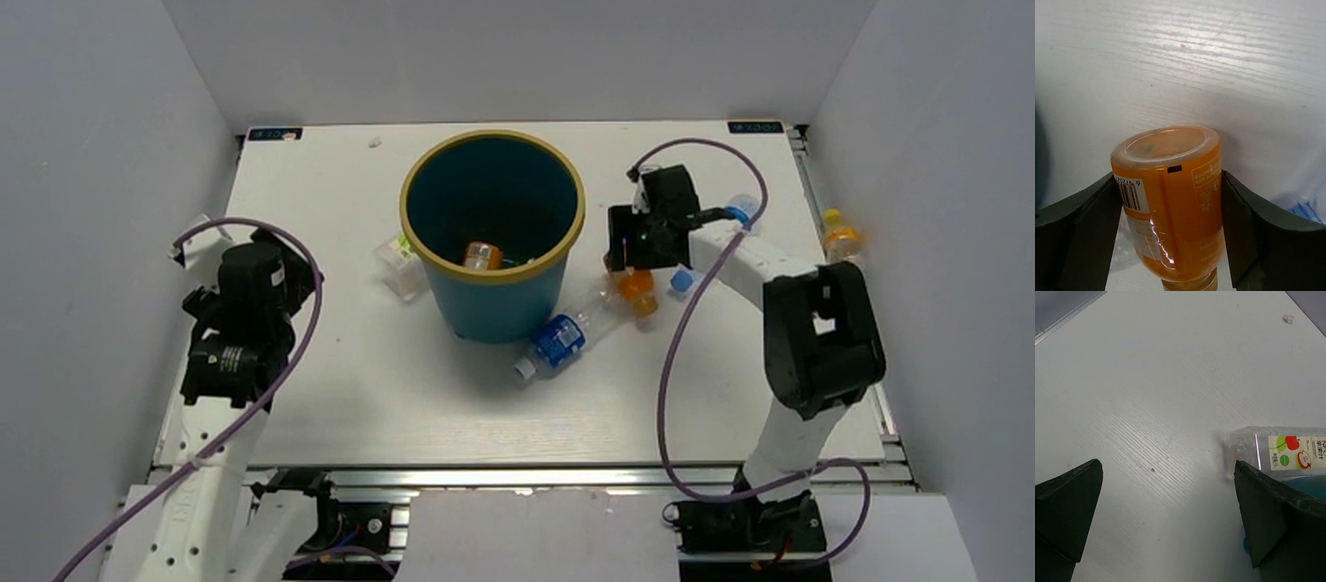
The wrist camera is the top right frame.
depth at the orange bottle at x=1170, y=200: 11cm
